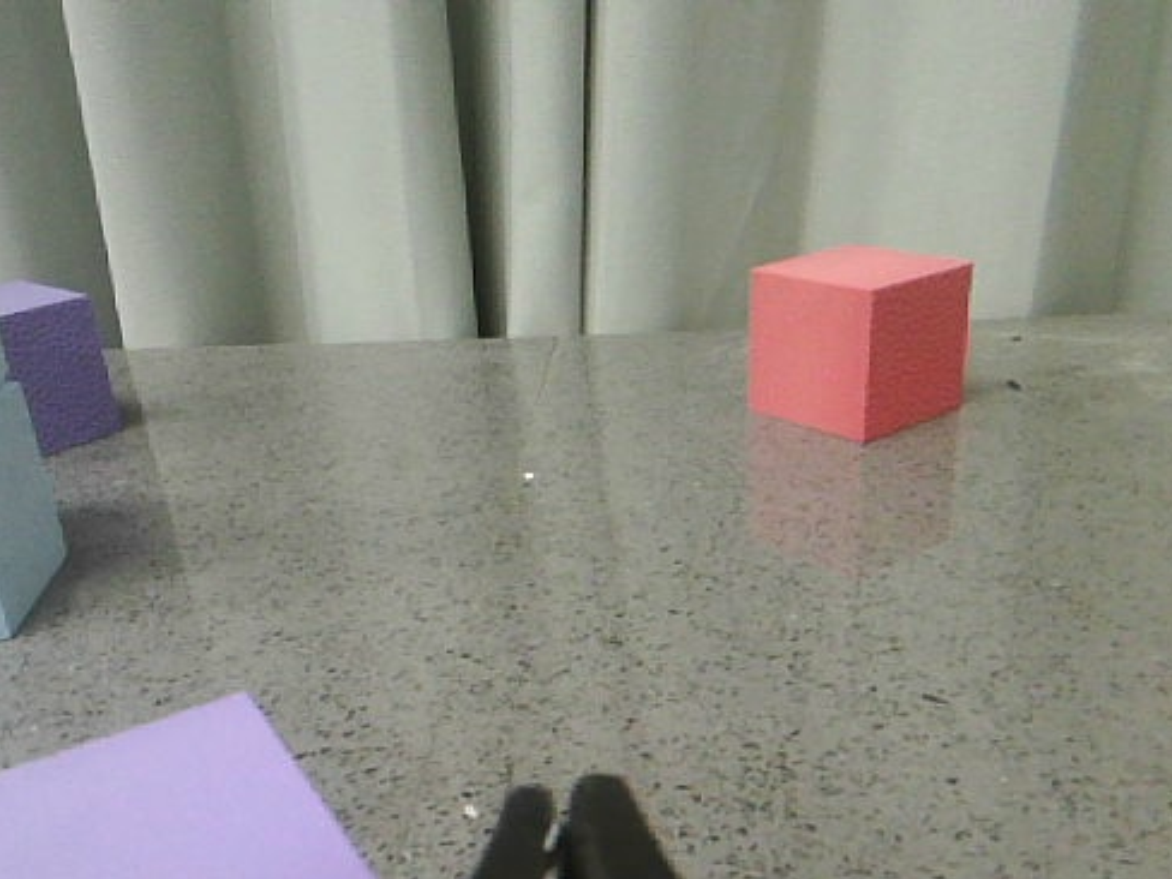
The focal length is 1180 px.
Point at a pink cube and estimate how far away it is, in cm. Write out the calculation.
Pixel: (856, 354)
Edges: (753, 340), (966, 347)
Apparent size = sqrt((966 - 753)**2 + (347 - 340)**2) = 213 px
Real size ~ 8.4 cm
Depth = focal length * real size / apparent size = 1180 * 8.4 / 213 = 46.5 cm
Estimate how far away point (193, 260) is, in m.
0.640
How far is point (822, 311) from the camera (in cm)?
45.2
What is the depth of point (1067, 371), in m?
0.522
